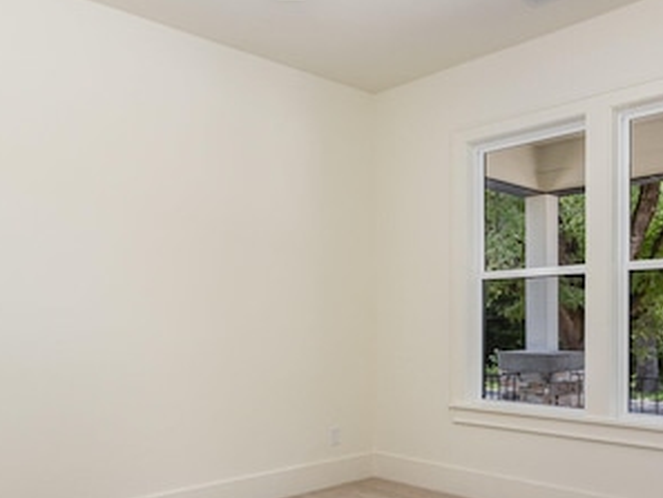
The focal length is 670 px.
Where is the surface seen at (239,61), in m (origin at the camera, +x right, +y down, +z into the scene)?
(-0.55, -1.14, 4.32)

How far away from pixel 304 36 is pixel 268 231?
1.18m

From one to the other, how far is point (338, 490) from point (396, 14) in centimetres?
295

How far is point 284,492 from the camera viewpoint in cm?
419

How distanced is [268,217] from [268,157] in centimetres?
39

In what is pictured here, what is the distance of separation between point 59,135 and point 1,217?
518mm

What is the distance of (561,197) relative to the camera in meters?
4.00

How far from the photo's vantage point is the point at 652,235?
3.51 meters

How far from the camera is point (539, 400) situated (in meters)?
3.94

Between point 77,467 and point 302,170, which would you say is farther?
point 302,170

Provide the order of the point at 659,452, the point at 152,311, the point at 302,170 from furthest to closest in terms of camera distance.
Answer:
the point at 302,170 → the point at 152,311 → the point at 659,452

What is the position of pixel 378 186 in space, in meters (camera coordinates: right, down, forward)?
(0.36, -0.45, 5.01)

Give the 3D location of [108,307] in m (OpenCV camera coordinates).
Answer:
(-1.17, 0.32, 3.63)

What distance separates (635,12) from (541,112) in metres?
0.71

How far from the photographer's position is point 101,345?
3.59m

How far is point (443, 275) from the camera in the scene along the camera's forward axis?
4465mm

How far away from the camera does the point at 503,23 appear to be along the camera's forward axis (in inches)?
152

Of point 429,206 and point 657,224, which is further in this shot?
point 429,206

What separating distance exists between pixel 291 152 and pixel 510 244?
1.55m

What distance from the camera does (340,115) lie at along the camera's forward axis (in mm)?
4872

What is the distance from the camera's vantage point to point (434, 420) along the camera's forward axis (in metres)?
4.39

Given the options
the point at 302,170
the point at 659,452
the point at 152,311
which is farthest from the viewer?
the point at 302,170
